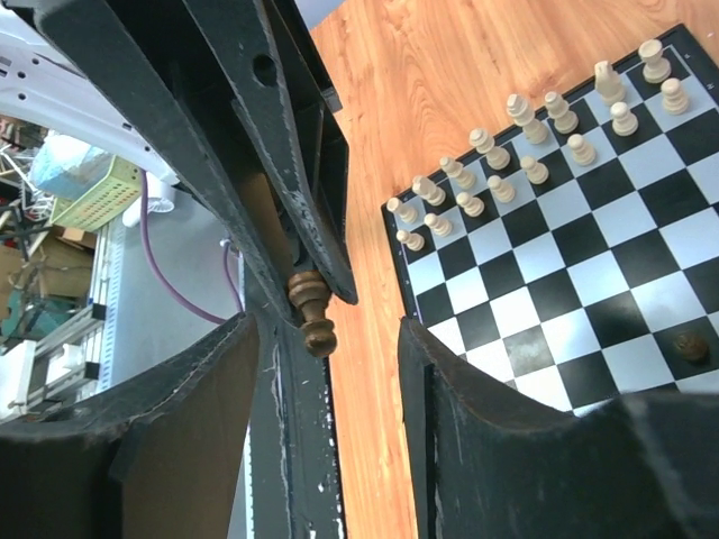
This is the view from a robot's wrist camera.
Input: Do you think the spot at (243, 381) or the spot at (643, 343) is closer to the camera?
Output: spot at (243, 381)
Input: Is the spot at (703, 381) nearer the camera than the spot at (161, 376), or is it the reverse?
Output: spot at (161, 376)
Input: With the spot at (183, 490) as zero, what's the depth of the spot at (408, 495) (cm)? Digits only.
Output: 32.1
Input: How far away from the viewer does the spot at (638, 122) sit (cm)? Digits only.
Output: 35.4
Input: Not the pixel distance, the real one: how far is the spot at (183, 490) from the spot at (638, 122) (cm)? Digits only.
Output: 38.7
